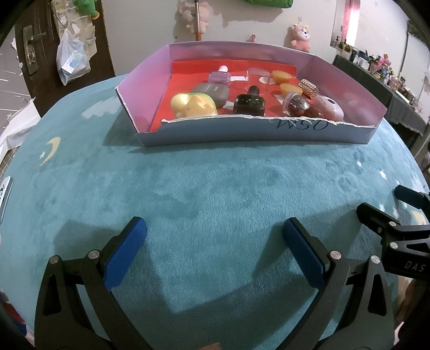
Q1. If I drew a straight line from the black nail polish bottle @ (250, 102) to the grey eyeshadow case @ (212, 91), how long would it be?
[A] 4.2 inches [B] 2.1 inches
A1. [B]

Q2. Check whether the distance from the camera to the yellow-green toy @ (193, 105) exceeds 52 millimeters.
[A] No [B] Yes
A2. [B]

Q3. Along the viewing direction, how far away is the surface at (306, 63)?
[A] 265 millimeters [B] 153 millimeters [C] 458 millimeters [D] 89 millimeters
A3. [A]

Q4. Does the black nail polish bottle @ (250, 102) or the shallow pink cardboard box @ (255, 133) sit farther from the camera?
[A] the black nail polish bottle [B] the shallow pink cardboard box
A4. [A]

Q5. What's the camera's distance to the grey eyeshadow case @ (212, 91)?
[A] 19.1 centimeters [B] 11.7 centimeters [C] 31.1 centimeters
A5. [A]

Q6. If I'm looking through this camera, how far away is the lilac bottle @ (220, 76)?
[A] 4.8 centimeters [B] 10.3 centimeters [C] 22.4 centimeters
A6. [C]

